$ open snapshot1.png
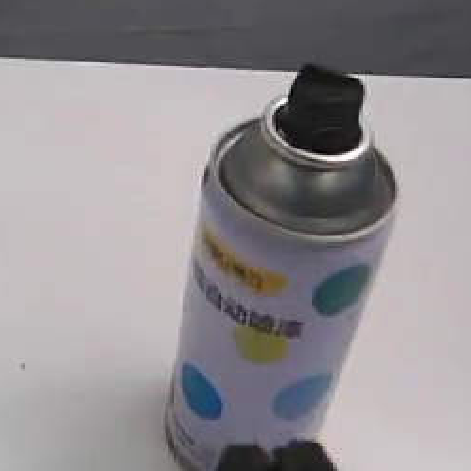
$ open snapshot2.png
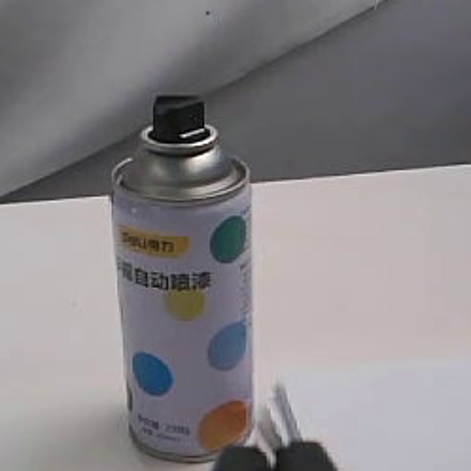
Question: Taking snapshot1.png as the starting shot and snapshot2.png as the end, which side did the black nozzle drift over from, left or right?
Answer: right

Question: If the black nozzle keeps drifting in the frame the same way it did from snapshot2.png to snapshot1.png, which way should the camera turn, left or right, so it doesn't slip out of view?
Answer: right

